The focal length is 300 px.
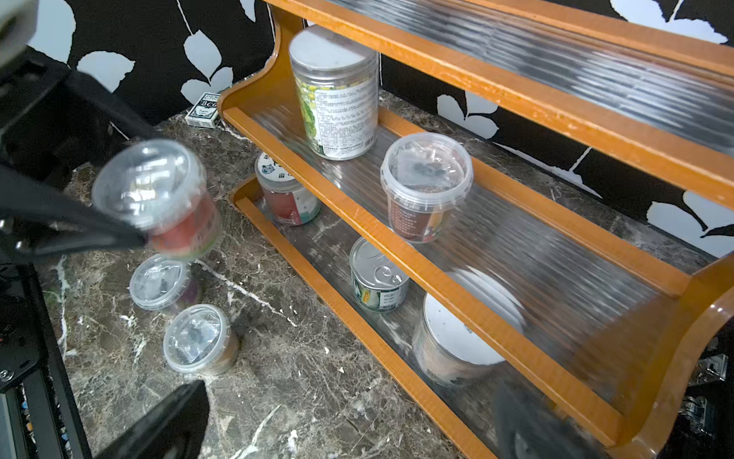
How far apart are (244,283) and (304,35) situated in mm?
306

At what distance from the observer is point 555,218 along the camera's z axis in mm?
278

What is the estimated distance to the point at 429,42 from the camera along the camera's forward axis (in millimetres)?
182

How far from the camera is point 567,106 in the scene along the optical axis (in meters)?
0.145

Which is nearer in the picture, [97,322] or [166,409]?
[166,409]

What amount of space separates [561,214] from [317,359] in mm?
298

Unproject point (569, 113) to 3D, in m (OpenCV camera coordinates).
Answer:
(0.092, -0.050, 0.142)

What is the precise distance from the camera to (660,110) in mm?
150

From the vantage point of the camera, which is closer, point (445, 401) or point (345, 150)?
point (345, 150)

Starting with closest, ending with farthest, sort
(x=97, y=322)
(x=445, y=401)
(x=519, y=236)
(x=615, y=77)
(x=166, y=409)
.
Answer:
(x=166, y=409) → (x=615, y=77) → (x=519, y=236) → (x=445, y=401) → (x=97, y=322)

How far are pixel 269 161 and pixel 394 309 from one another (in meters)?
0.247

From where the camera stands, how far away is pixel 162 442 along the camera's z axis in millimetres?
70

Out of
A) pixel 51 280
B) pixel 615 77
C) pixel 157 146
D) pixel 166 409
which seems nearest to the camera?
pixel 166 409

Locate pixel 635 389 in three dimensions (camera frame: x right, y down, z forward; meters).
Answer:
(0.176, 0.098, 0.209)

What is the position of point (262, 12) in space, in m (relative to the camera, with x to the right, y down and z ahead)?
(-0.263, -0.505, 0.712)

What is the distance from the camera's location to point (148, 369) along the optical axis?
1.160ft

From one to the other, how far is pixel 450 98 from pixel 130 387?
26.89 inches

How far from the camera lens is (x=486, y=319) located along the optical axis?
23.0 centimetres

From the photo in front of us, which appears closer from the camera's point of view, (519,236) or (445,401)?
(519,236)

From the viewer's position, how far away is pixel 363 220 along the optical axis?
0.278m

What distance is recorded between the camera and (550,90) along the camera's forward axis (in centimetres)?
15.3

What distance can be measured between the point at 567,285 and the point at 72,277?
0.639 meters

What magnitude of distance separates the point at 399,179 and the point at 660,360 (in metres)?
0.203
